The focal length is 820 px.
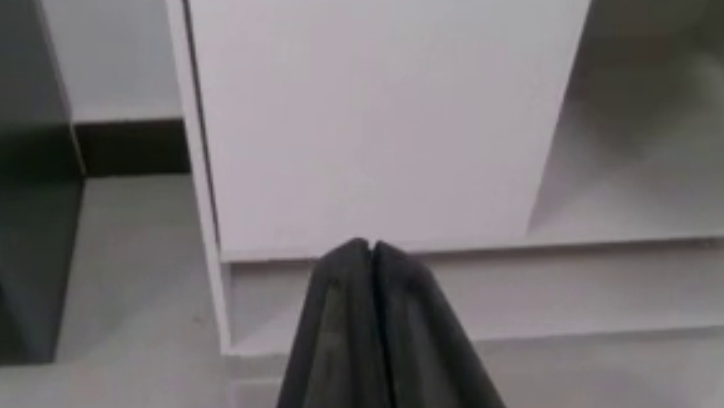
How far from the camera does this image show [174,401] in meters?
0.673

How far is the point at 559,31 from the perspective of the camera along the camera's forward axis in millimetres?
519

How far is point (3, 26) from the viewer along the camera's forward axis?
0.635 metres

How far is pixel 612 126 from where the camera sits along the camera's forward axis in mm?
718

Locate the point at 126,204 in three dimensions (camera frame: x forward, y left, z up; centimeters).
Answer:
(83.4, 24.1, -0.1)

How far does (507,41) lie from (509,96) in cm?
4.1

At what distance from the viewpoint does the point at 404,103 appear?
0.539 m

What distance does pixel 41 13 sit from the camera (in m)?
0.738

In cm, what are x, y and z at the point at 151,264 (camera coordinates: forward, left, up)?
(77.6, 20.2, -5.8)

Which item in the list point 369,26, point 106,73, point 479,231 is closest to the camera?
point 369,26

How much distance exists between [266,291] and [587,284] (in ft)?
0.934

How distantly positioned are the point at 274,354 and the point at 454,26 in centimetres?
33.8

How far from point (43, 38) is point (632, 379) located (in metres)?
0.599

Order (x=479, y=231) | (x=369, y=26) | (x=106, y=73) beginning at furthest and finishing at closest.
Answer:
1. (x=106, y=73)
2. (x=479, y=231)
3. (x=369, y=26)

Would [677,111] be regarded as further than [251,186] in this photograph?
Yes

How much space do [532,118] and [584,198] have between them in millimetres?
130

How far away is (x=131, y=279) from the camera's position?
762 millimetres

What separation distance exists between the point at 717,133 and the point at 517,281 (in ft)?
0.663

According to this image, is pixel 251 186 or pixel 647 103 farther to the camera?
pixel 647 103

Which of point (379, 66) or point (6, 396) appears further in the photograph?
point (6, 396)

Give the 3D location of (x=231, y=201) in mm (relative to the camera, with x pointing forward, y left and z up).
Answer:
(576, 92, 1)

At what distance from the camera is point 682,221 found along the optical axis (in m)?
0.656

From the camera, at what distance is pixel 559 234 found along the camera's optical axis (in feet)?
2.108
